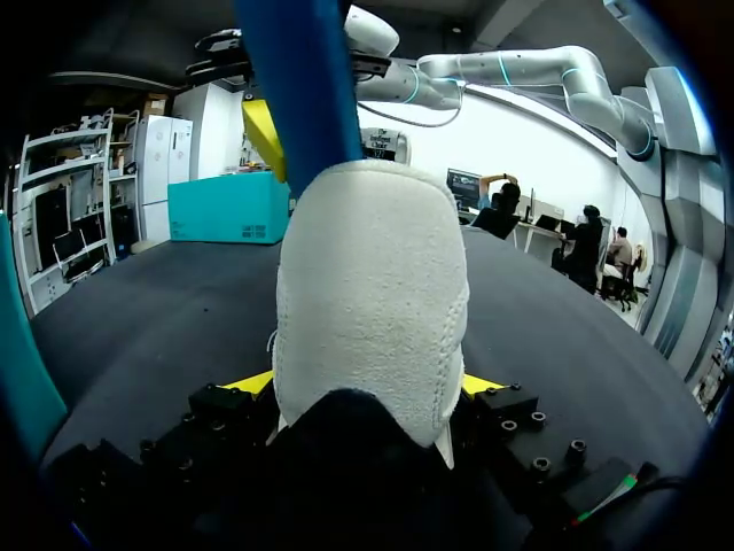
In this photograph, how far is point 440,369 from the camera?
6.3 centimetres

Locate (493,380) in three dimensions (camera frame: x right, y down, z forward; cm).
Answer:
(9.5, 7.4, 15.1)

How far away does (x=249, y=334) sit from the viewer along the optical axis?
7.16 inches

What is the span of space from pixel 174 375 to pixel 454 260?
18.3 cm

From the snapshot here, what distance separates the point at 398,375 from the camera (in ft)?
0.204

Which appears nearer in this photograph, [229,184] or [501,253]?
[229,184]

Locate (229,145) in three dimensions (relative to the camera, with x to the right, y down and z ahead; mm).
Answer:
(-2037, -2052, 2821)

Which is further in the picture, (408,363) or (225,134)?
(225,134)

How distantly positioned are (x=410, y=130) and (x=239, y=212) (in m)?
2.984

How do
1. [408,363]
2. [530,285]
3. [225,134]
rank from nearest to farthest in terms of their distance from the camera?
[408,363]
[530,285]
[225,134]

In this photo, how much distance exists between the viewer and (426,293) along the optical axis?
65 millimetres

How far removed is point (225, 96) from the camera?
2.386 metres

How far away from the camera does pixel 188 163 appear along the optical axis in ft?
7.542

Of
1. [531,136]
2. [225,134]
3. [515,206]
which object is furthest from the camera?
[225,134]

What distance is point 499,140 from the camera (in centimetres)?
253.4

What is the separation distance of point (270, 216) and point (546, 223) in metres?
3.437

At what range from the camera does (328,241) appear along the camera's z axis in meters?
0.066

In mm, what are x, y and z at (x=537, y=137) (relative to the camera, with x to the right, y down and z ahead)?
(2517, -2104, 2393)

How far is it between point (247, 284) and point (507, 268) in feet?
1.529

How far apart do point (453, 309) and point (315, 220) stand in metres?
0.047

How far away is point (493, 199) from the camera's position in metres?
1.831

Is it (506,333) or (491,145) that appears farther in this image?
(491,145)

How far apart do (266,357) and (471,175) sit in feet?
10.832
